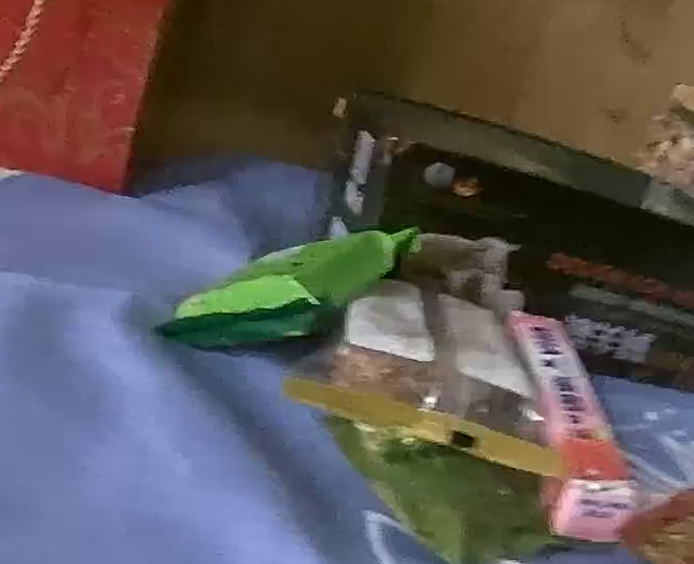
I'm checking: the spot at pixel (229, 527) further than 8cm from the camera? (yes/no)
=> yes
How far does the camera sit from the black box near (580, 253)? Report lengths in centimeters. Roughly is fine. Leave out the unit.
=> 33
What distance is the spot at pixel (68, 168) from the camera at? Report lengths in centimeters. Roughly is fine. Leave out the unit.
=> 39
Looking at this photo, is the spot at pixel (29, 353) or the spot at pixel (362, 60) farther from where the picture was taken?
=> spot at pixel (362, 60)
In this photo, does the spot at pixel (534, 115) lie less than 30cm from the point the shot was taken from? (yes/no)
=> no
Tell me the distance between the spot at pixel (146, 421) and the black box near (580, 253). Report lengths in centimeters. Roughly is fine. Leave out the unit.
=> 20
